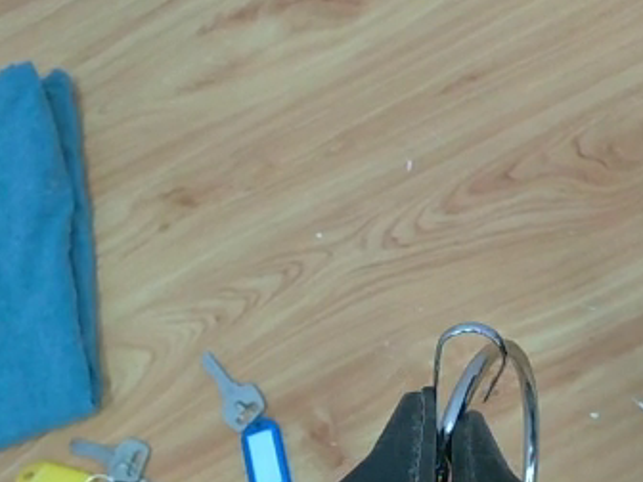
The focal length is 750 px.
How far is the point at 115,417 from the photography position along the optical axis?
444 millimetres

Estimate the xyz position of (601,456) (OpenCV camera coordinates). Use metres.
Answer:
(0.132, 0.101, 0.331)

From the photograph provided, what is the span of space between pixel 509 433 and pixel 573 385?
0.129 feet

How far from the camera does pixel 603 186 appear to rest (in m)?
0.382

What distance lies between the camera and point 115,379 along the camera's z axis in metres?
0.454

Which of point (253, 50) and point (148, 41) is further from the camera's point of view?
point (148, 41)

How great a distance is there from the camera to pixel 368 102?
45.9 cm

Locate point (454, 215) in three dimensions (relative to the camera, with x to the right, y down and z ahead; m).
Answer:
(0.073, -0.014, 0.409)

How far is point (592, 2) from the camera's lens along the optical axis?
1.397 feet

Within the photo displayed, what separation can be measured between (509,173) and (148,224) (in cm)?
22.5

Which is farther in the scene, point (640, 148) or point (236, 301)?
point (236, 301)

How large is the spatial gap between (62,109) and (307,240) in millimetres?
200

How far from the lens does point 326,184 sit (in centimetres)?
44.9

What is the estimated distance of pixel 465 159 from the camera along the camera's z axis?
16.51 inches

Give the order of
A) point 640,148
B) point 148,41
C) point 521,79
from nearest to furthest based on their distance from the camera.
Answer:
point 640,148 < point 521,79 < point 148,41

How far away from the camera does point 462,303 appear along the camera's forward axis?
388mm

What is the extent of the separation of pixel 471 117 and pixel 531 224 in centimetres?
7.6
